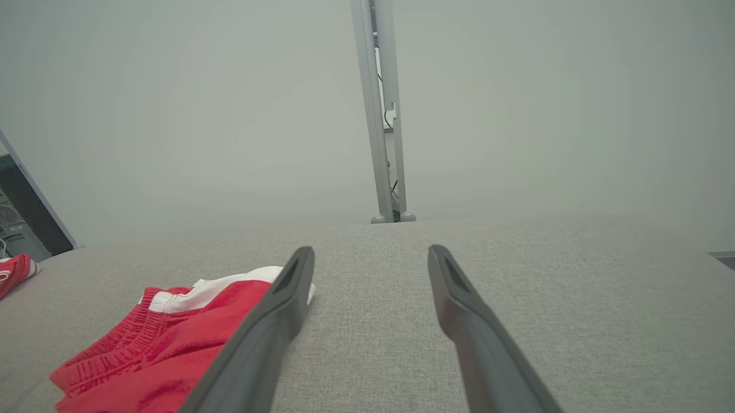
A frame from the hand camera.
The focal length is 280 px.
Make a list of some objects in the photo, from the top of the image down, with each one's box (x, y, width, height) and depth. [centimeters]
grey metal post: [351, 0, 42, 223], 53.6 cm
grey metal post: [374, 0, 42, 221], 56.3 cm
red cloth: [51, 280, 219, 133], 19.8 cm

